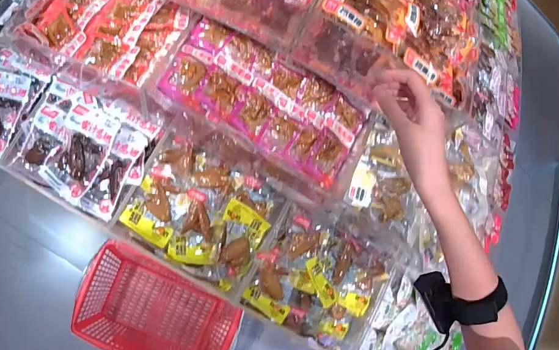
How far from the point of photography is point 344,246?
29.07 inches

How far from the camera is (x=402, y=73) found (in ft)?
1.188

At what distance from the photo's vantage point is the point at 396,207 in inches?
25.32

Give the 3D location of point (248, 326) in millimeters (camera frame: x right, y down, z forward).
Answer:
(-101, 566, 1333)

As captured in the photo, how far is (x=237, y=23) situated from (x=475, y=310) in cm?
53.1

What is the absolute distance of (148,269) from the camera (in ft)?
4.260

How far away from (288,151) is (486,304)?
40.0 cm

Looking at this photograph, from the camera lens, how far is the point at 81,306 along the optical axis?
970 mm

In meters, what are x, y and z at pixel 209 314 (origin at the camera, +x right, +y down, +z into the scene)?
(-0.245, 0.513, 1.300)

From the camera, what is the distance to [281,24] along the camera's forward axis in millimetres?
569

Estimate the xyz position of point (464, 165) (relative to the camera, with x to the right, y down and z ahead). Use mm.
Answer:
(391, -31, 718)

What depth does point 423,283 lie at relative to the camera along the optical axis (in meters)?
0.380

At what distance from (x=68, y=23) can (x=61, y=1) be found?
76mm

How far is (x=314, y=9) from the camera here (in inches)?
20.70

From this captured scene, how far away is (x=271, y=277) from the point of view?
0.677 meters
